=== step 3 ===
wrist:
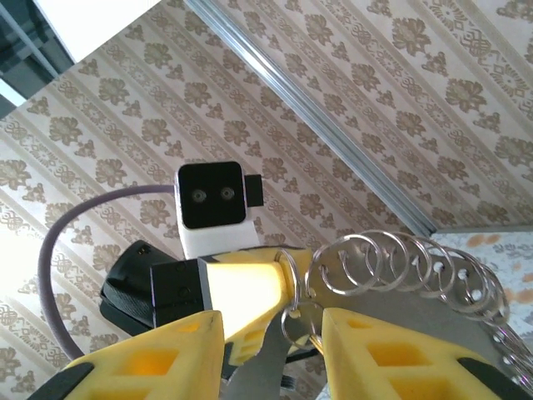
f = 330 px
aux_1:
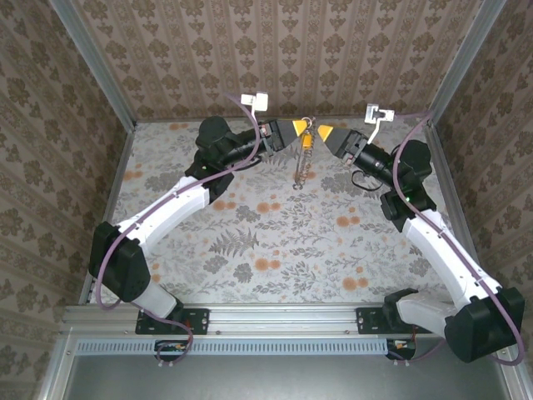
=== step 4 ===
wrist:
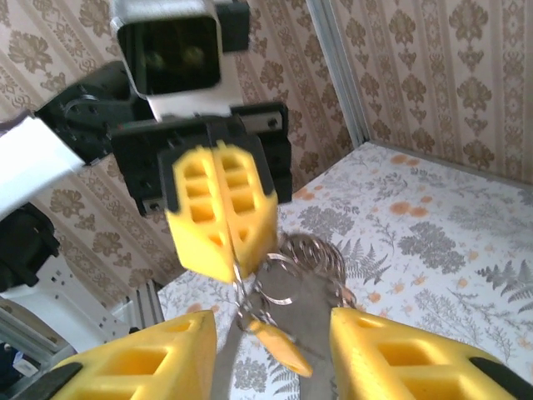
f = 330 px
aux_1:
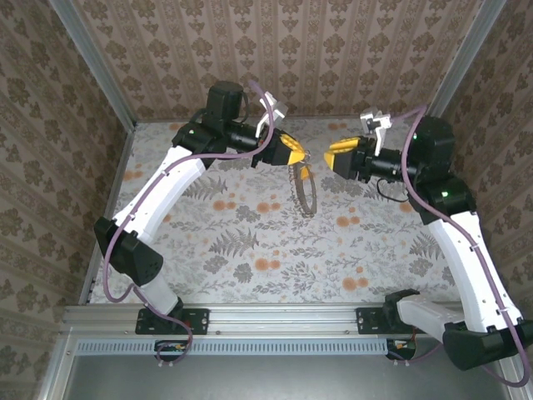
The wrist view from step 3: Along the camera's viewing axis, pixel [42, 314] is 68 centimeters out.
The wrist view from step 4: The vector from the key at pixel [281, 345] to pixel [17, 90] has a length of 73 centimeters.
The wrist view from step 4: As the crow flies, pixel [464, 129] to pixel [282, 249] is 68 centimeters.
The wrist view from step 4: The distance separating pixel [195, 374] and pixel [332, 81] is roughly 92 centimeters.
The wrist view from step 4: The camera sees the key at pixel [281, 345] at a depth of 14 centimeters.
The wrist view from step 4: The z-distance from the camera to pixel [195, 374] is 7 centimeters.
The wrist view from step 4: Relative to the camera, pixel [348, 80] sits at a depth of 89 centimeters.
